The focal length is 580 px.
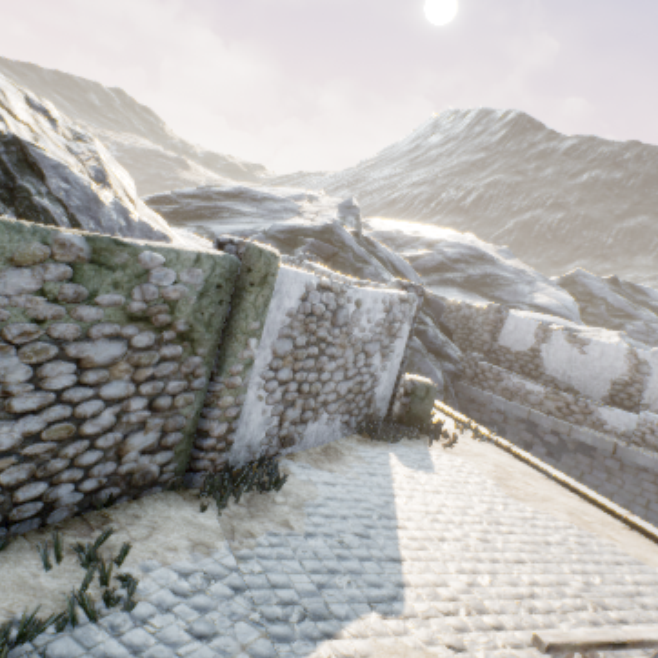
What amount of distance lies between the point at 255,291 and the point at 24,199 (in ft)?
10.8

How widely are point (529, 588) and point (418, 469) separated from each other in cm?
351

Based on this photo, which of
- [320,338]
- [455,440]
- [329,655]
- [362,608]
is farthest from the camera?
[455,440]

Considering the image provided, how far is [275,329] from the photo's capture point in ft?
27.4

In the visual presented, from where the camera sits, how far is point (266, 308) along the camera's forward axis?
7758mm

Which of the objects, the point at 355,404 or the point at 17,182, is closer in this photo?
the point at 17,182

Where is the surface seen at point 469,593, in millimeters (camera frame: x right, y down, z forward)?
(1629, 3030, 6910)

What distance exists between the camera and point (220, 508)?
728 cm

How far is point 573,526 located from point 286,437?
5.11 m

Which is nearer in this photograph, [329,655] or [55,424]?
[329,655]

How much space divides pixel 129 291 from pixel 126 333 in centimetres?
45

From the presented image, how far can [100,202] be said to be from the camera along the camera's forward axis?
8.25 meters

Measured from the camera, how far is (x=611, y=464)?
18.9 m

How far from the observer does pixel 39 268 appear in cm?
503

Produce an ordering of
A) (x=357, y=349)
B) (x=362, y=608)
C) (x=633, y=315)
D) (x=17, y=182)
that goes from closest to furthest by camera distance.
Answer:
1. (x=362, y=608)
2. (x=17, y=182)
3. (x=357, y=349)
4. (x=633, y=315)

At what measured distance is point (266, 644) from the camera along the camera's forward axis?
5150mm

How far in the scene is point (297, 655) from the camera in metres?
5.11

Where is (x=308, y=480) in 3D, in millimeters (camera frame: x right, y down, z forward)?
(-308, 2253, 8883)

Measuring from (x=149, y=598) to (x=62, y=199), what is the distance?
17.2 ft

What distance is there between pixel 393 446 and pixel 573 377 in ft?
38.6

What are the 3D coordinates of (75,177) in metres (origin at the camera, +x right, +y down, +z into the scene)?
(-3.59, -2.16, 8.13)

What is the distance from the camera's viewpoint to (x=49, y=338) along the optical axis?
5.33 meters
